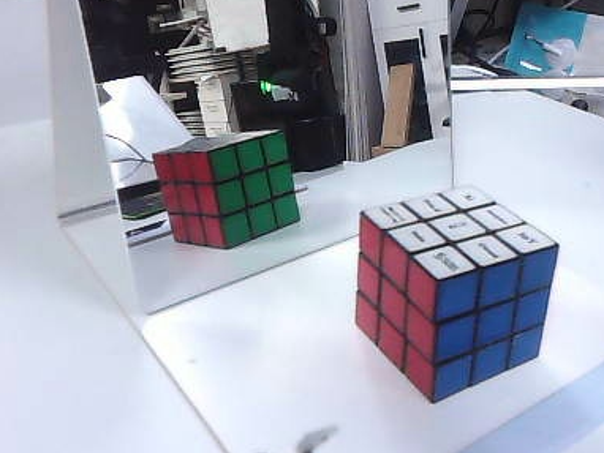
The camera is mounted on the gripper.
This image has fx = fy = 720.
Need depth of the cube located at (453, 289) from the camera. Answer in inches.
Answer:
9.9 inches.
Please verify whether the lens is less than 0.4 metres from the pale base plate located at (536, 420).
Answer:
Yes.
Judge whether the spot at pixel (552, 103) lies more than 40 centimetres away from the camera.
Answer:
Yes.
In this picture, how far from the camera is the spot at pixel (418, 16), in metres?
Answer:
0.366 metres.
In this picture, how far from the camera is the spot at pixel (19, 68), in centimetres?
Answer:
58.5 centimetres.
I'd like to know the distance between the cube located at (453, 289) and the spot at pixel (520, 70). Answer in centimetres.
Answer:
51.5 centimetres.
